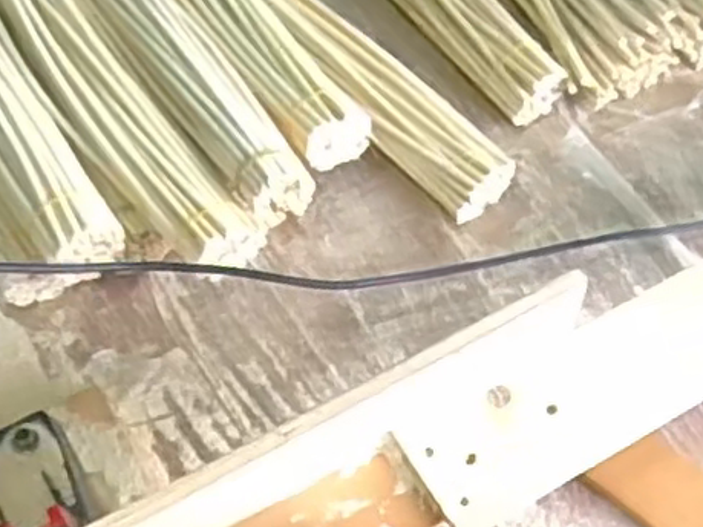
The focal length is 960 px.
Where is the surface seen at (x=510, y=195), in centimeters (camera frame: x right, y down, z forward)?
(13.6, -5.7, 82.1)

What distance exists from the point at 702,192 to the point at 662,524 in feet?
1.014

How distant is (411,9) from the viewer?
2.942 feet

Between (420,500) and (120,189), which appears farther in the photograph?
(120,189)

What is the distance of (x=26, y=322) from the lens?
29.66 inches

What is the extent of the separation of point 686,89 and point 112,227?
523 millimetres

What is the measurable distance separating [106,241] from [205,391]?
5.13 inches

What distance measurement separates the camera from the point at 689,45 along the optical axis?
86.3cm

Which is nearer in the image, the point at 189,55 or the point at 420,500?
the point at 420,500

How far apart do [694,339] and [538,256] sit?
0.716 ft

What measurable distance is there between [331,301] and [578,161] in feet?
0.814

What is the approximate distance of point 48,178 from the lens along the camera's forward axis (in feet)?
2.343

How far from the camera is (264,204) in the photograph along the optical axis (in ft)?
2.339

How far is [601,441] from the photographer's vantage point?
557mm

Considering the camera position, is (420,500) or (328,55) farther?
(328,55)

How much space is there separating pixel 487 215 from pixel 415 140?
0.088 metres

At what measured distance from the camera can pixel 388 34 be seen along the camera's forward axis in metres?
0.904

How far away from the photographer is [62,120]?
2.468ft

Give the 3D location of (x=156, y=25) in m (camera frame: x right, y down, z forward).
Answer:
(-0.154, -0.188, 0.802)

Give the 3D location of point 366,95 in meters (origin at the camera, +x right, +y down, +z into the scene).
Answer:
(0.014, -0.134, 0.799)

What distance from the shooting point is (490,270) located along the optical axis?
30.69 inches
